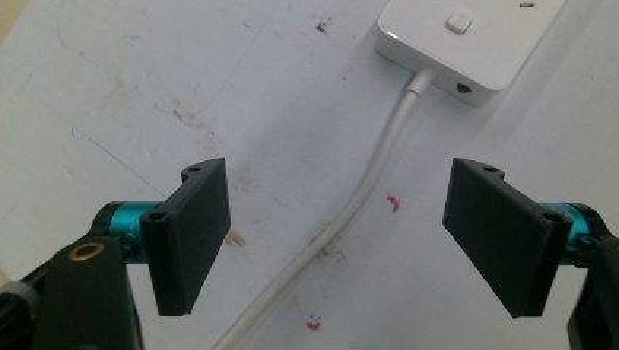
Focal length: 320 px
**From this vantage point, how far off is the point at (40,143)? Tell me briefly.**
From the lens, the point at (40,143) is about 26.4 cm away.

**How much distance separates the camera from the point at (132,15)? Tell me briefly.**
The distance from the camera to the point at (132,15) is 26.1 cm.

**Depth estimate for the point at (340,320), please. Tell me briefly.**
Measured from the camera, the point at (340,320) is 20.6 cm away.

